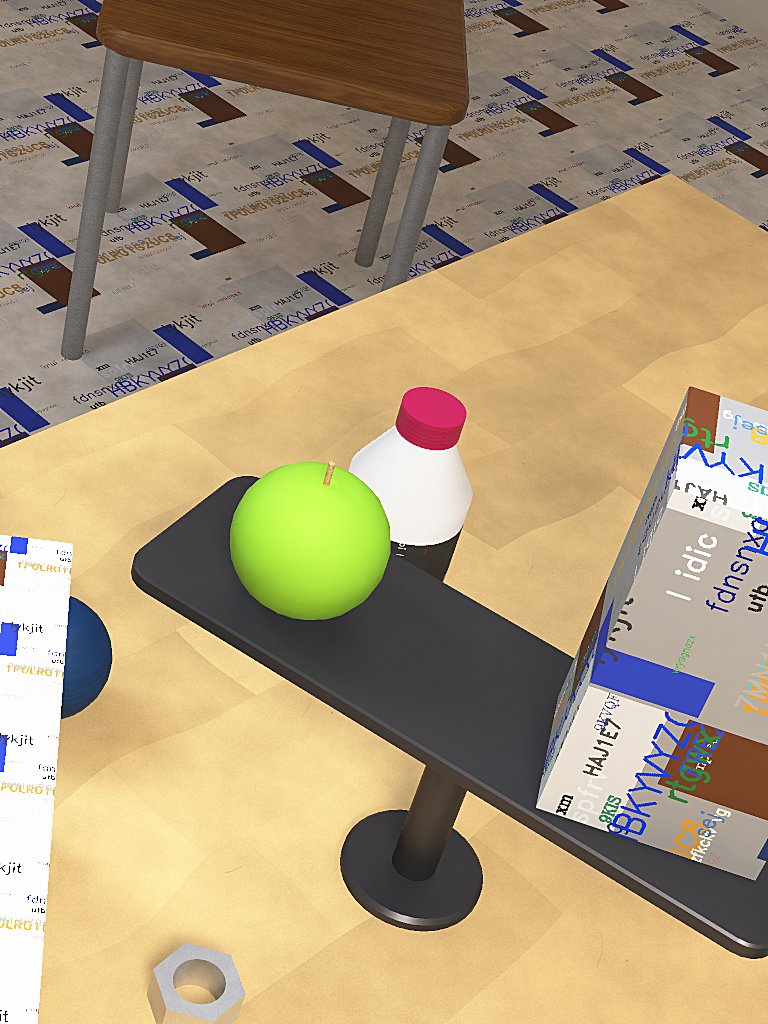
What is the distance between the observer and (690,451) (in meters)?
0.590

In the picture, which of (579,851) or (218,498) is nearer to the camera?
(579,851)

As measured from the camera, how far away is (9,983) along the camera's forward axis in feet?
1.680

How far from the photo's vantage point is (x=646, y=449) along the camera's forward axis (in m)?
1.081

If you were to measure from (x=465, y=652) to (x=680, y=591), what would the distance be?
149mm

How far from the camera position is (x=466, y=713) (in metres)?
0.699

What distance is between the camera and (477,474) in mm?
1021

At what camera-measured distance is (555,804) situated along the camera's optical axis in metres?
0.665

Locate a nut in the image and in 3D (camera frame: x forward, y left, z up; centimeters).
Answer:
[200,974], at (70.9, 7.2, -18.2)

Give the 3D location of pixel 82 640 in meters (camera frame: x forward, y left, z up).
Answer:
(0.773, 0.130, -0.055)

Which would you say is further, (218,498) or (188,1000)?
(218,498)

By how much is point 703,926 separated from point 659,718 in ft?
0.266

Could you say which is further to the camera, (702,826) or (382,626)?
(382,626)

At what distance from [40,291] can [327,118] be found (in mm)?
779

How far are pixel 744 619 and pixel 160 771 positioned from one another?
305 millimetres

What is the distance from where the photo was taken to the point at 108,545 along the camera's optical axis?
90.1 centimetres

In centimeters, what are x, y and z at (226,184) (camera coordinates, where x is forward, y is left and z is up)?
(275.1, 24.1, 50.1)

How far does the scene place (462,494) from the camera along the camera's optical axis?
0.826 metres
